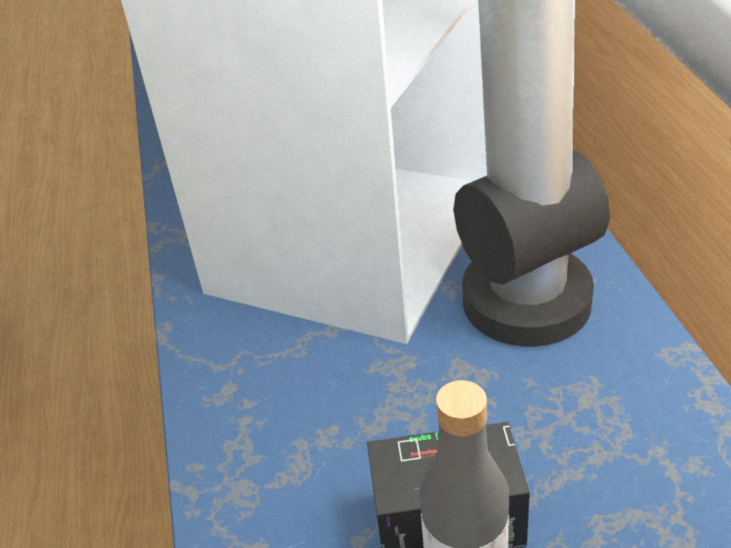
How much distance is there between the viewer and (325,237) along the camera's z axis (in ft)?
2.784

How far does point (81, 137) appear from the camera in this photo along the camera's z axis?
316.7 cm

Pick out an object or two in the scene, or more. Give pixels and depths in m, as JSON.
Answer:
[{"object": "bottle", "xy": [463, 477], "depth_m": 0.555}]

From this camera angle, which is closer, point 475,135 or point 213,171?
point 213,171

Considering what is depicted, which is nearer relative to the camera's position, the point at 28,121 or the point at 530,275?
the point at 530,275

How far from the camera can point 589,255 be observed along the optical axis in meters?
0.979

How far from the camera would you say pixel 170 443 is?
2.709 feet

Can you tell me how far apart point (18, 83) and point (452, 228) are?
301.7 cm

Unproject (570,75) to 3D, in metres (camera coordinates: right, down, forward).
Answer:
(0.174, -0.168, 0.743)

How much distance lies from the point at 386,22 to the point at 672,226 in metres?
0.645

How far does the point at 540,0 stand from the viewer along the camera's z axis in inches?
27.03

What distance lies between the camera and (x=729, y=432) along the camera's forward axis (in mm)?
778

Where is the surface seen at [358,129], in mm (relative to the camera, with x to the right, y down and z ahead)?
(-6, -123, 748)

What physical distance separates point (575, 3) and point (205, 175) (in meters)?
0.843

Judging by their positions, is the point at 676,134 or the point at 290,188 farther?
the point at 676,134

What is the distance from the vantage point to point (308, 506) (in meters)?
0.758

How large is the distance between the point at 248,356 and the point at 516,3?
17.26 inches

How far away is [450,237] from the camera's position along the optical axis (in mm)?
1015
